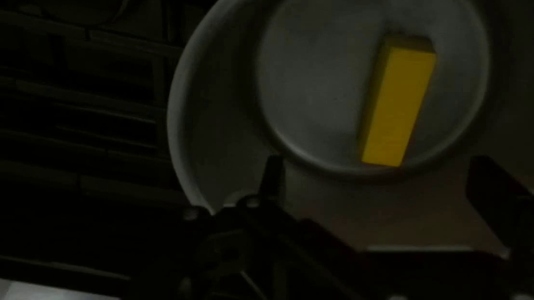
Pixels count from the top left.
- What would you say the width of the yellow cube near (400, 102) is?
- about 36 mm
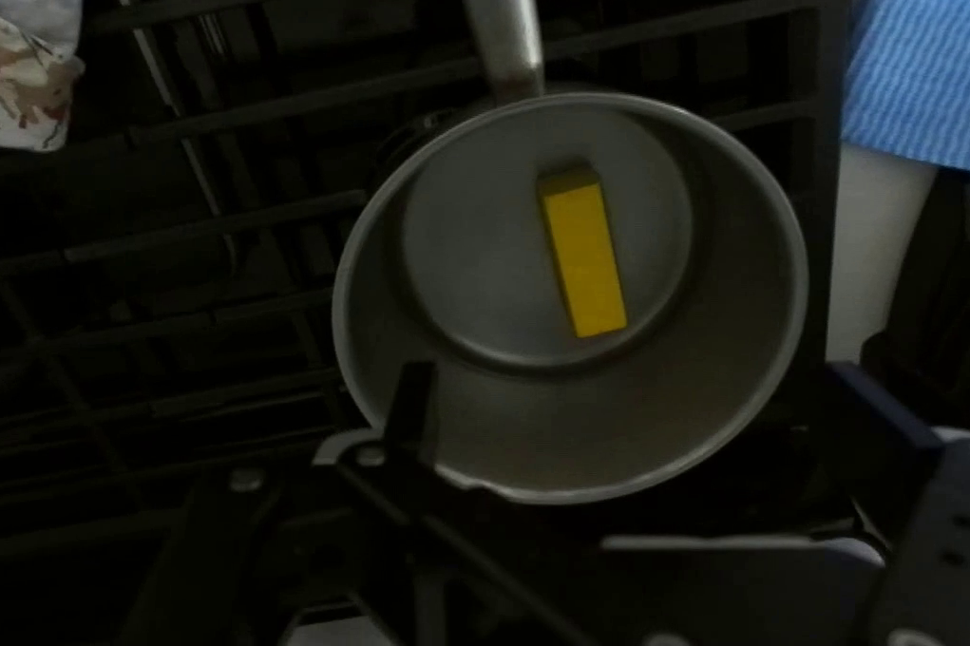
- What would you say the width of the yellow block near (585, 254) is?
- about 29 mm
